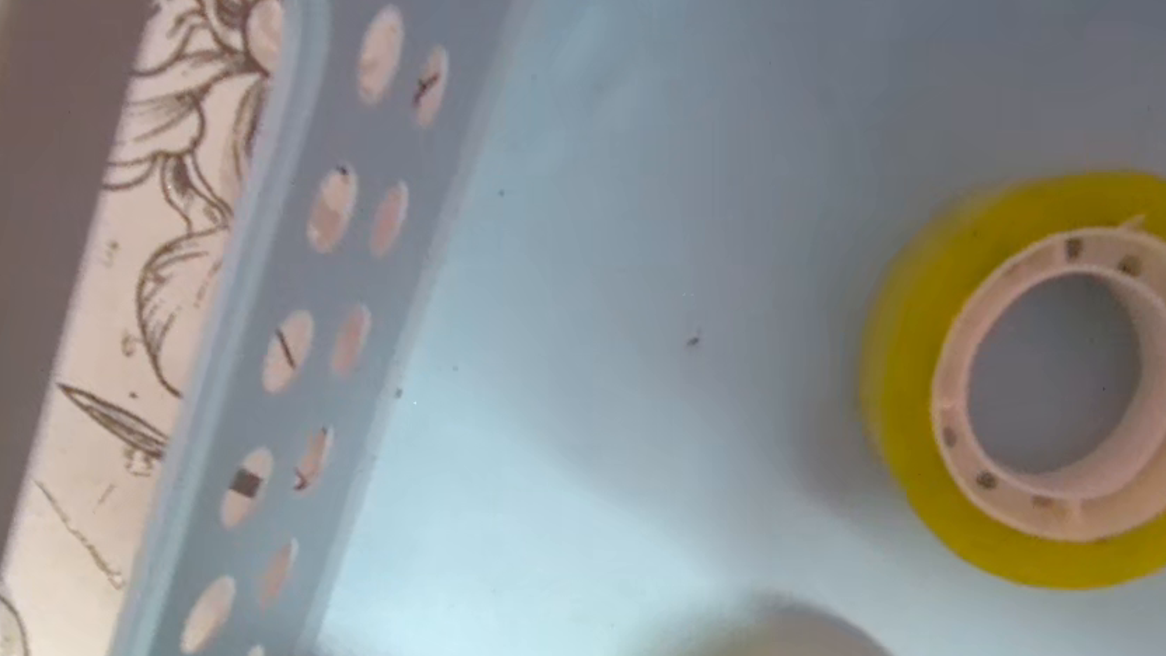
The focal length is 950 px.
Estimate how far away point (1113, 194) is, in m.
0.11
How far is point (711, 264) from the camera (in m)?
0.13
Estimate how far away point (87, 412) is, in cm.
14.1
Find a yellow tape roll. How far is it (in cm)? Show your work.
Pixel: (1098, 522)
Edge pixels: (1037, 183), (1117, 581)
Span in pixels = sqrt((1117 - 1037)**2 + (581 - 183)**2) = 406 px
Actual span ~ 4.9 cm
Depth = focal length * actual span / span in pixels = 950 * 4.9 / 406 = 11.5 cm
